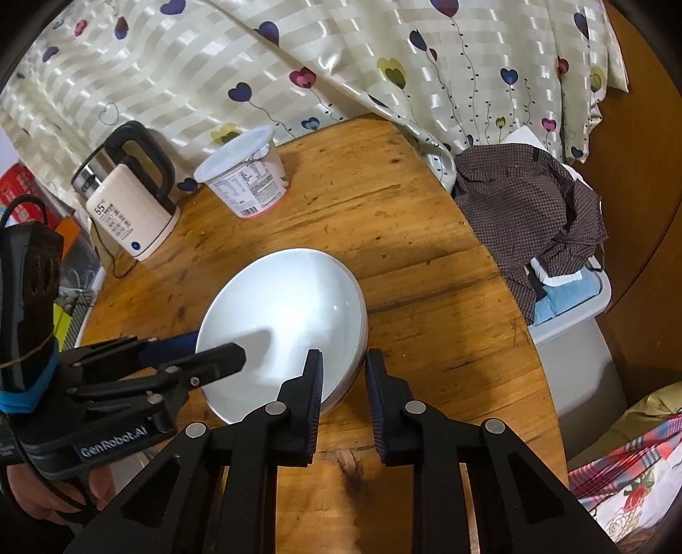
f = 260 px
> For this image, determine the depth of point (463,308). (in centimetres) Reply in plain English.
Looking through the camera, point (463,308) is about 17.1 cm away.
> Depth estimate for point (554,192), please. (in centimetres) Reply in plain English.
The depth of point (554,192) is 35.3 cm.
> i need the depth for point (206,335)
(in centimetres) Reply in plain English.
The camera is separated from point (206,335) by 15.5 cm.
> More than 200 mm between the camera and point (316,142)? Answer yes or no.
yes
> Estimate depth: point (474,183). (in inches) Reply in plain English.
From the lens, point (474,183) is about 18.7 in away.
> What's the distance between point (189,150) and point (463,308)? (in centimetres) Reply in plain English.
The straight-line distance between point (189,150) and point (463,308) is 54.6 cm.
